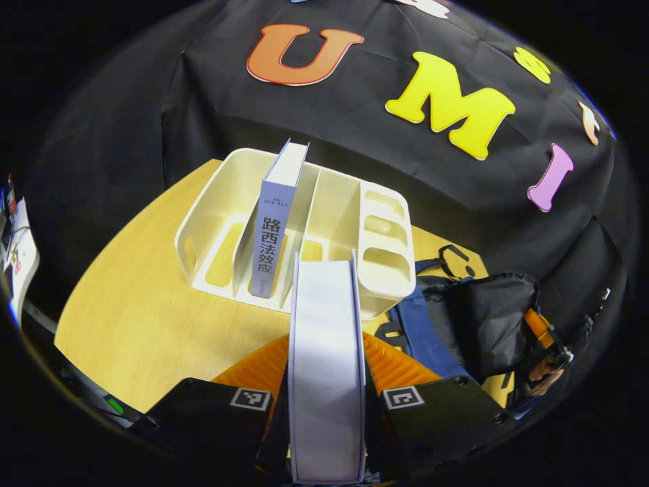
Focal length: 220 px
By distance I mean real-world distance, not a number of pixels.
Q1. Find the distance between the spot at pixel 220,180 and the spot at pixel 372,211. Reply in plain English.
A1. distance from the spot at pixel 220,180 to the spot at pixel 372,211 is roughly 10.2 in

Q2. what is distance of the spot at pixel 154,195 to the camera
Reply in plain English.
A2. From the viewpoint of this photo, the spot at pixel 154,195 is 24.8 in away.

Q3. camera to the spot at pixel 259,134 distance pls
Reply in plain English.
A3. Along the camera's viewing axis, the spot at pixel 259,134 is 20.9 in out.

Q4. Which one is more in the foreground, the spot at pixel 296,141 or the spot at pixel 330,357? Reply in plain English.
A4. Comparing the spot at pixel 296,141 with the spot at pixel 330,357, the nearer to the camera is the spot at pixel 330,357.

